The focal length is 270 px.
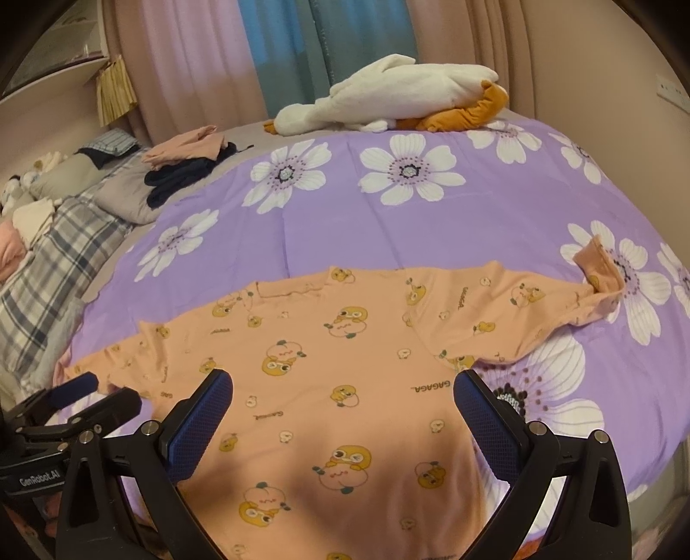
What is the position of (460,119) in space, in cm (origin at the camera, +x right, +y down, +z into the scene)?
(28.9, -43.9, 50.9)

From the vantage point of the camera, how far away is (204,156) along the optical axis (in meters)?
0.64

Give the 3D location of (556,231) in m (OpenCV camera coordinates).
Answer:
(0.351, -0.107, 0.327)

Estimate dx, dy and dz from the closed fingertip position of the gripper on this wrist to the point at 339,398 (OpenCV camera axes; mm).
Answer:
(-6, 55, 98)

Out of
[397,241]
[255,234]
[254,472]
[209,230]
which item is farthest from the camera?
[209,230]

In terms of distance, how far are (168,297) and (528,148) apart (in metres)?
0.87

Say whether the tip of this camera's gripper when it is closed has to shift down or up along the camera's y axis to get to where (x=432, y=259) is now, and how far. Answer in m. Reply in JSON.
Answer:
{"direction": "up", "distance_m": 0.085}

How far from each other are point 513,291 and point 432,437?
0.19m

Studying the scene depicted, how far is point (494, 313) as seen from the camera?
10.15 inches

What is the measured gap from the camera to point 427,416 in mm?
201

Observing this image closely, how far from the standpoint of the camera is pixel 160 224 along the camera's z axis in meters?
0.65

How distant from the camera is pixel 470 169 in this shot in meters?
0.49

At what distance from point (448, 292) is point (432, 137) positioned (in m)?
0.47

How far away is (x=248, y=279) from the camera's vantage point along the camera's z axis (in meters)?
0.38

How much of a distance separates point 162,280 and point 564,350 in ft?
2.12

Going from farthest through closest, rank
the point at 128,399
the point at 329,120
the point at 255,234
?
the point at 329,120, the point at 255,234, the point at 128,399

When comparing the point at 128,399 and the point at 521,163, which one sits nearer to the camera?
the point at 128,399

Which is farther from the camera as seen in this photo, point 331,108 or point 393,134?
point 331,108

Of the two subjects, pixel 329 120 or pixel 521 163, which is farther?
pixel 329 120

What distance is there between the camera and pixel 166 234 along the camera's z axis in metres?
0.60

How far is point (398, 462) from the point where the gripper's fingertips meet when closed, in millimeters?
116

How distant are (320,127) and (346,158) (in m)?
0.34

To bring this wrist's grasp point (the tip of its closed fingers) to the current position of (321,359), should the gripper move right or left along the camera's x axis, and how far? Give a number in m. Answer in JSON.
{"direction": "left", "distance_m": 0.025}

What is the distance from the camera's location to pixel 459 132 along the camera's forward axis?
0.53 metres

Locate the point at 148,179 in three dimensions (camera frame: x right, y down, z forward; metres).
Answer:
(-0.629, -0.374, 0.624)

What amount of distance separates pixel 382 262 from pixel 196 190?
64.5cm

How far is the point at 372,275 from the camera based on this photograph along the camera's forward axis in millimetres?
329
